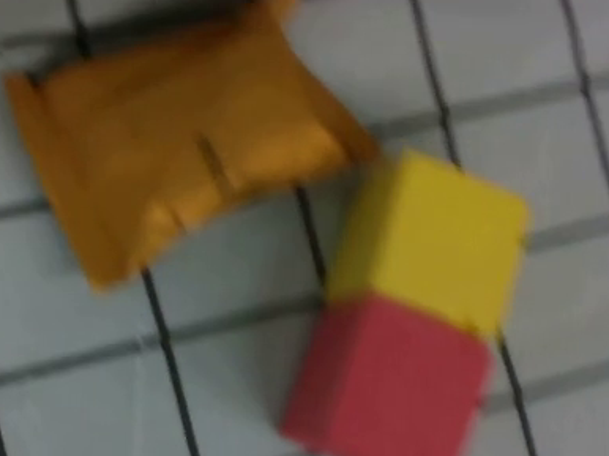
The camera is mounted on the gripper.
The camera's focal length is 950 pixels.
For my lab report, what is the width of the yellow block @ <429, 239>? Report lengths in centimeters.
about 4.7 cm

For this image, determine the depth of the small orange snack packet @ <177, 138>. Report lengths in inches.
about 9.7 in

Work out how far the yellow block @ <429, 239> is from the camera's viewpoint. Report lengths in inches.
about 9.5 in

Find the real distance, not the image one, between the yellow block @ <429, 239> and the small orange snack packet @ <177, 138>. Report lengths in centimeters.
about 6.9 cm

